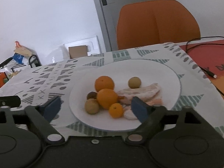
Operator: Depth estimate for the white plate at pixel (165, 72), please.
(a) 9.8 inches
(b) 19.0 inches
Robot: (a) 9.8 inches
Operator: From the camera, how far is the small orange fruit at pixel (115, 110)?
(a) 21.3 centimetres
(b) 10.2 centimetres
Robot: (a) 21.3 centimetres
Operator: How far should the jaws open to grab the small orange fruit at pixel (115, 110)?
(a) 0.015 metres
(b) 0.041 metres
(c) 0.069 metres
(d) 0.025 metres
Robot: (d) 0.025 metres
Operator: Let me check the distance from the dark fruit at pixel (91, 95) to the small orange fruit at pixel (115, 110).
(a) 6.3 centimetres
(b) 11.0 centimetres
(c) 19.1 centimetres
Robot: (a) 6.3 centimetres
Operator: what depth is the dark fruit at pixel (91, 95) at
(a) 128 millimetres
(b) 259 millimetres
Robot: (b) 259 millimetres
